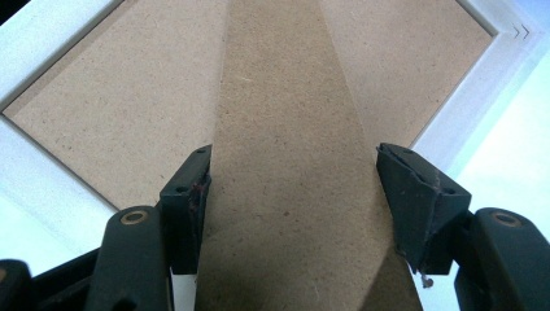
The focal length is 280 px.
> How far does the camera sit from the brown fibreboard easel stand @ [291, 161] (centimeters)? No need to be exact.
9 centimeters
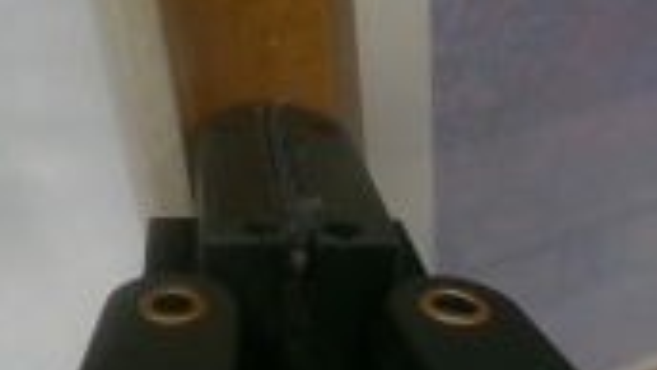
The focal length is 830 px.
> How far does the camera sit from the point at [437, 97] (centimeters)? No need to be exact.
13 centimeters
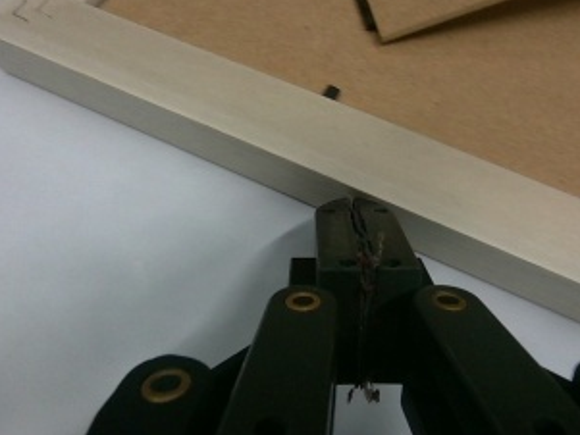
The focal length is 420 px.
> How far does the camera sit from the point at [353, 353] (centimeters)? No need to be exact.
8 centimeters
